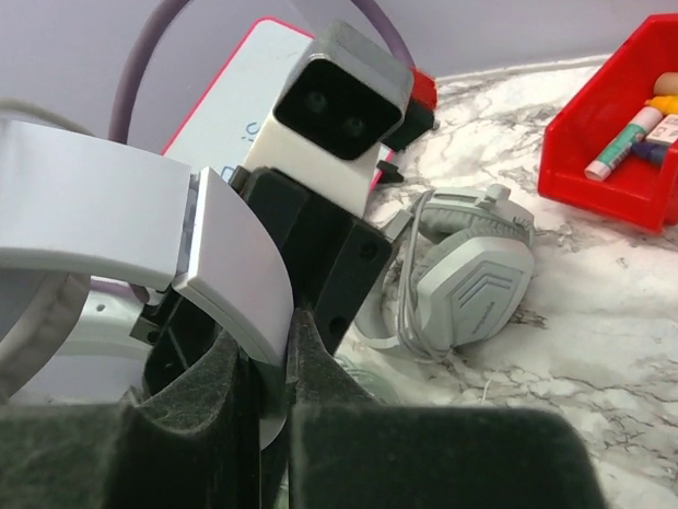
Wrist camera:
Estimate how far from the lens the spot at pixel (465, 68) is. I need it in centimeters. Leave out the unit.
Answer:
75.7
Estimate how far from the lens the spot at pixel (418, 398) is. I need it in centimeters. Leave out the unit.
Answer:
47.0
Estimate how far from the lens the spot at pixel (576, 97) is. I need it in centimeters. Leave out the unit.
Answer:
46.3
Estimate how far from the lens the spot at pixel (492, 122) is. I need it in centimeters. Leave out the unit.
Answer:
64.9
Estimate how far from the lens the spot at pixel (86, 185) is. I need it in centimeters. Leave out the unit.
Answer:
8.0
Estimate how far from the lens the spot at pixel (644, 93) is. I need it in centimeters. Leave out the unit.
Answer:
48.8
